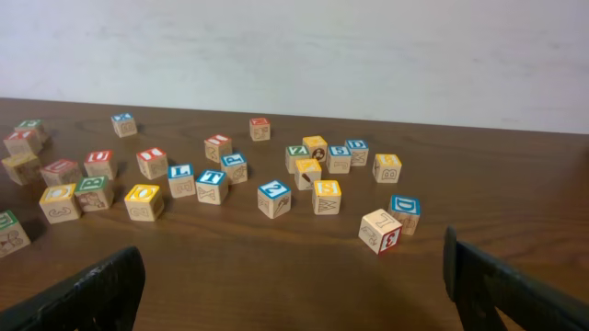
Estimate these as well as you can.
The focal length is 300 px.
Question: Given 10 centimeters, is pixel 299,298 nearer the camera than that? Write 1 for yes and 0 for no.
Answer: 0

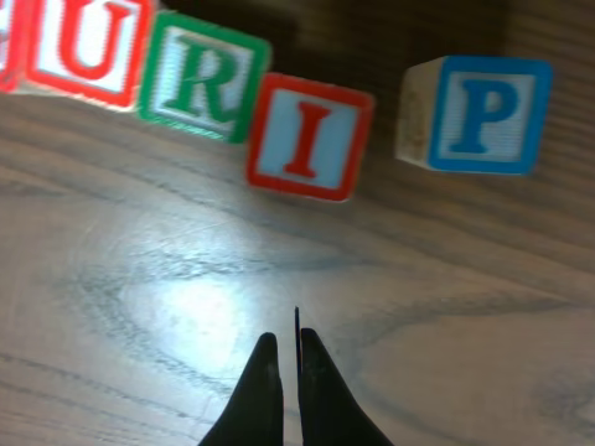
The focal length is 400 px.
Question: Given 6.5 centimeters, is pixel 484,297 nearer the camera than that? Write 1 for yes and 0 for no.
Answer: 0

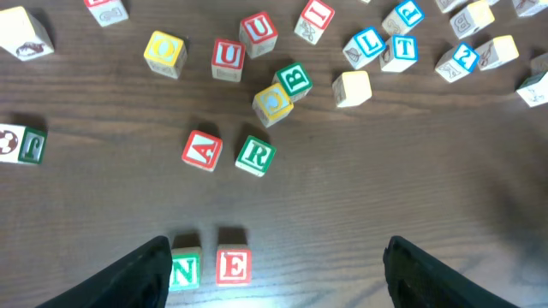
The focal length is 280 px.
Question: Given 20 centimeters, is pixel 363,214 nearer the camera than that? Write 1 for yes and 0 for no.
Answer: 0

